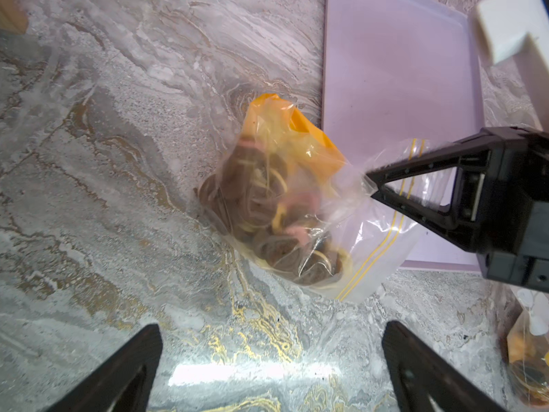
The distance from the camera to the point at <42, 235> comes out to 19 cm.
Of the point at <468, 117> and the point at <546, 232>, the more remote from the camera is the point at <468, 117>.
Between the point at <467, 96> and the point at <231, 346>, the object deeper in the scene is the point at <467, 96>.
